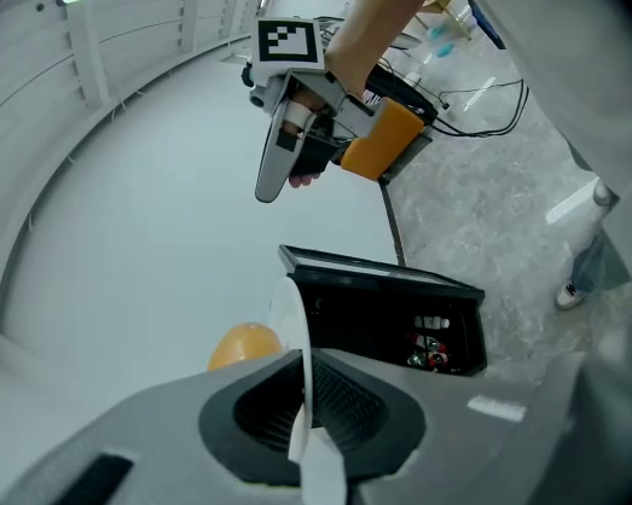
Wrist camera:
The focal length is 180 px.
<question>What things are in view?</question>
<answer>A white surface, a rounded orange object, a thin white disc-like object in the gripper, an open black container with items inside, another hand-held gripper with a square marker, cables, and a person's leg and shoe.</answer>
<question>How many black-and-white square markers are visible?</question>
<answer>One</answer>
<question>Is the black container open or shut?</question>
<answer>Open</answer>
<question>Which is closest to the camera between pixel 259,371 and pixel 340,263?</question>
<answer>Pixel 259,371.</answer>
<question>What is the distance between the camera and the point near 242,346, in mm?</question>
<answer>113 mm.</answer>
